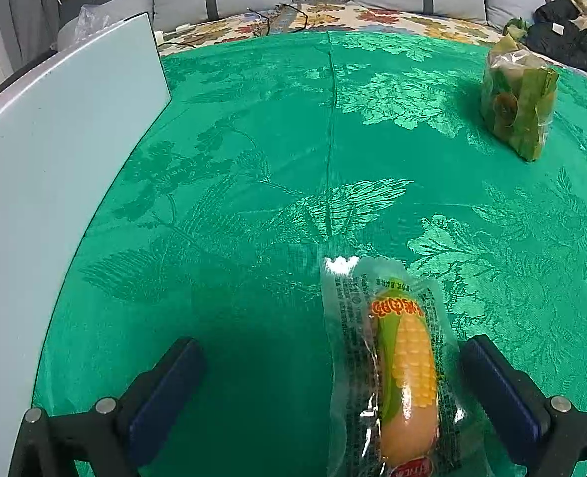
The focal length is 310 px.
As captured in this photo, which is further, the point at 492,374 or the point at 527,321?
the point at 527,321

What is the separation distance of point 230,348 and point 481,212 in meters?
0.14

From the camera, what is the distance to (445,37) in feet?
1.97

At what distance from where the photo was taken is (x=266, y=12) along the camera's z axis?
84.9cm

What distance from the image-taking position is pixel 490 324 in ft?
0.35

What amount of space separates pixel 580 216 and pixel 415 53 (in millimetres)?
281

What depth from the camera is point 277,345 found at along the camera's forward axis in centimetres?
11.3

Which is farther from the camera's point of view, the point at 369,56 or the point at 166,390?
the point at 369,56

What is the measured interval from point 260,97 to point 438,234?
188 millimetres

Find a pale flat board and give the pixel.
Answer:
(29, 188)

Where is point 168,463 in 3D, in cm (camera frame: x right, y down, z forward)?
(-5.1, 8.4, 8.6)

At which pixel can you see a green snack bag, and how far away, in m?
[520,103], 0.151 m

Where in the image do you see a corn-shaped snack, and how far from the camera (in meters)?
(406,381), 0.076 meters

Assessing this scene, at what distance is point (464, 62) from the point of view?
0.30 m

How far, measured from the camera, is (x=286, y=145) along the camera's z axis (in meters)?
0.19

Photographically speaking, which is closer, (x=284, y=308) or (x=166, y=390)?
(x=166, y=390)

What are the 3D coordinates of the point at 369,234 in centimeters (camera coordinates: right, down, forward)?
(3.6, -0.2, 14.1)

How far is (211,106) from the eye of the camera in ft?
0.80

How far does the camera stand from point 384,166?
0.17 meters

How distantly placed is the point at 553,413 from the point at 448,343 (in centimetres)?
5.7
